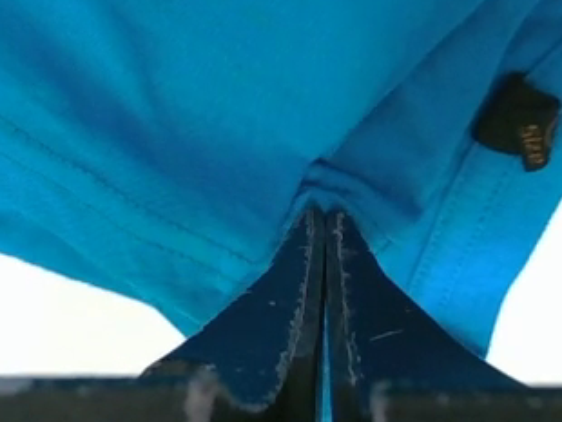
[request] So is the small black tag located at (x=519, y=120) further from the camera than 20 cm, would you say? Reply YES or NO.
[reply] NO
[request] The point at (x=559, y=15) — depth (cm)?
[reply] approximately 11.7 cm
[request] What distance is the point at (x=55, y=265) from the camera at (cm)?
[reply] approximately 18.5 cm
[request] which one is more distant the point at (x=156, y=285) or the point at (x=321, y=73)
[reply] the point at (x=156, y=285)
